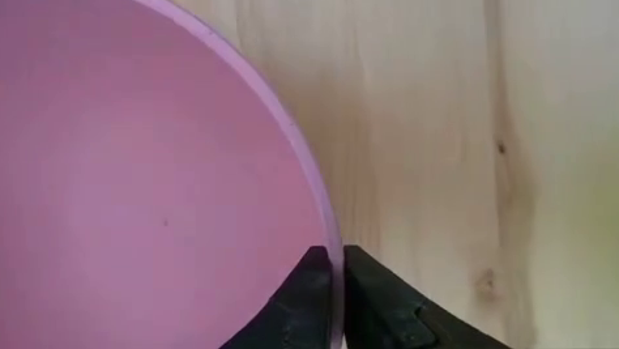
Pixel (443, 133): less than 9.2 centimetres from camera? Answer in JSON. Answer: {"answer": false}
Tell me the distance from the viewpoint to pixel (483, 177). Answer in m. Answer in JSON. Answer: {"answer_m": 0.165}
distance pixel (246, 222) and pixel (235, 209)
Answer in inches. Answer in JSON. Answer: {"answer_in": 0.2}
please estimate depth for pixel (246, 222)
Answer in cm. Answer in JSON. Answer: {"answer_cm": 13.4}
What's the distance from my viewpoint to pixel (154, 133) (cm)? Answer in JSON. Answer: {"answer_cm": 13.6}
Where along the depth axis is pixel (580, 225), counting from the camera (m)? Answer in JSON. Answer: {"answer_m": 0.160}
